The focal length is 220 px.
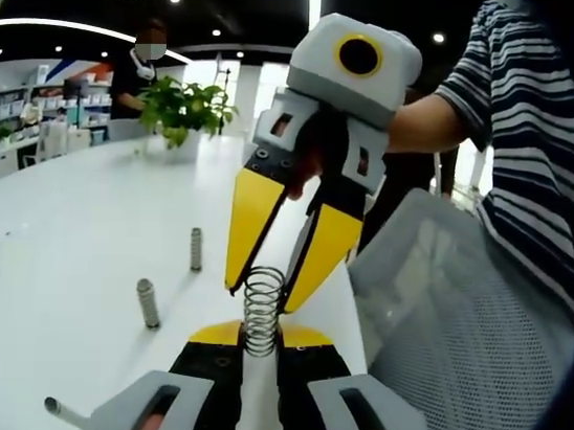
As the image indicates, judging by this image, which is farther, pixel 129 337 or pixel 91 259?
pixel 91 259

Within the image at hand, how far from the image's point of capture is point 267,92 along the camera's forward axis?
4.409m

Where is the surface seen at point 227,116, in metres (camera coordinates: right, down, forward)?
(-0.232, -0.401, 0.815)

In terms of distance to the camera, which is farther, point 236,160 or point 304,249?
point 236,160

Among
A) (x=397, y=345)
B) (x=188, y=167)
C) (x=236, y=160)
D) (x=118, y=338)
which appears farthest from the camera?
(x=236, y=160)

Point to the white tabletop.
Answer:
[28,273]

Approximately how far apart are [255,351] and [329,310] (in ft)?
0.562

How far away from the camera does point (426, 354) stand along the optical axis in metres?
0.161

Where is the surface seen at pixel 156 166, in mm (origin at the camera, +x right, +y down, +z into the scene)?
(-433, -165, 641)

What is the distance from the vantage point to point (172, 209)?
0.388 meters

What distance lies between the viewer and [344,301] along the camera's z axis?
26.0 centimetres

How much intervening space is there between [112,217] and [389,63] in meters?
0.440

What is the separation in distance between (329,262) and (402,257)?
0.802ft

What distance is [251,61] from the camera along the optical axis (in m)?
4.206

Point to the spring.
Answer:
(264, 306)

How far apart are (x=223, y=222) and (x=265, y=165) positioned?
30.8cm

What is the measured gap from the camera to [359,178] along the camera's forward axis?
110 mm

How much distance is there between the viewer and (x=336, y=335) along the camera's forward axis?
0.209 metres

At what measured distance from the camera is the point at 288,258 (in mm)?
325

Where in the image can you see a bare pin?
(59, 410)
